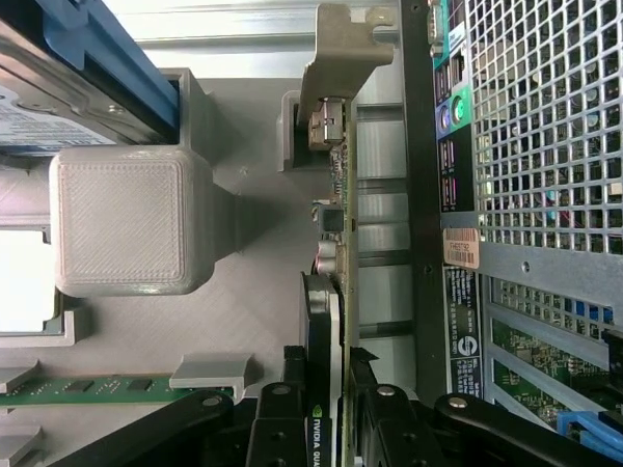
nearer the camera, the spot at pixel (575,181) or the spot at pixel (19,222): the spot at pixel (575,181)
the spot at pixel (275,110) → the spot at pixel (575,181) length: 0.149 m
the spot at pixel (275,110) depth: 0.219 m
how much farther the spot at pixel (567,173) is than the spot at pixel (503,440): 0.032 m
